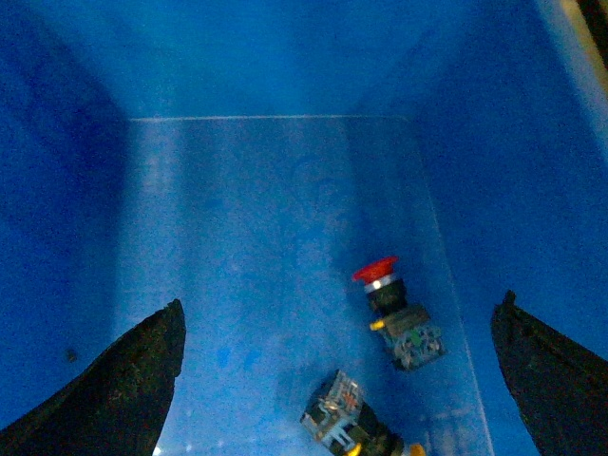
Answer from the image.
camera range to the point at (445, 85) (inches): 12.0
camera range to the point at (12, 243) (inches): 9.0
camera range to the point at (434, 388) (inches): 10.8
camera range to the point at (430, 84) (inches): 12.6
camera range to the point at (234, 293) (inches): 11.5
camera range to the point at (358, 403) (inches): 9.8
